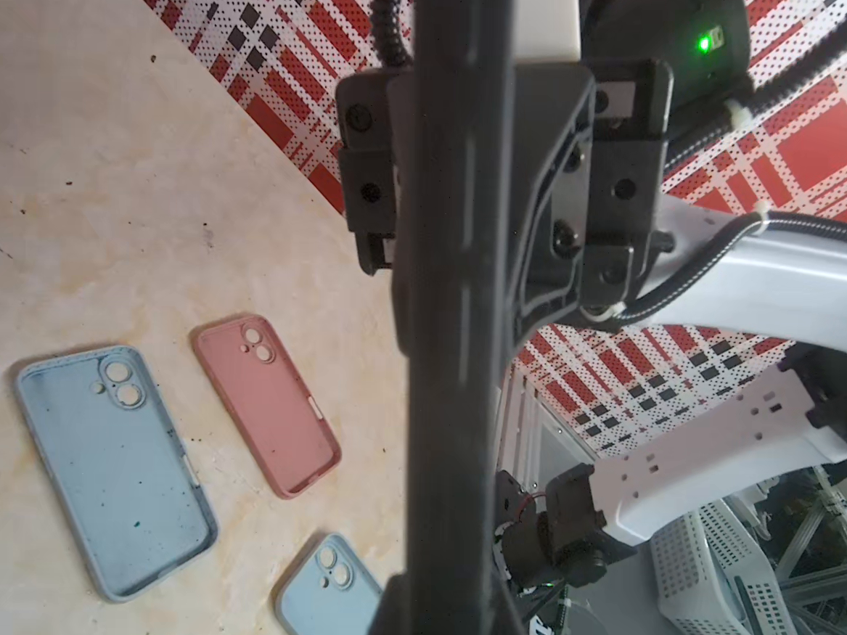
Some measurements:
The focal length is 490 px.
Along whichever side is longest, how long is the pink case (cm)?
15.1
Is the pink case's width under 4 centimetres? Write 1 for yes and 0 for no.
0
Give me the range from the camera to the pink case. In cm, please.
42.4
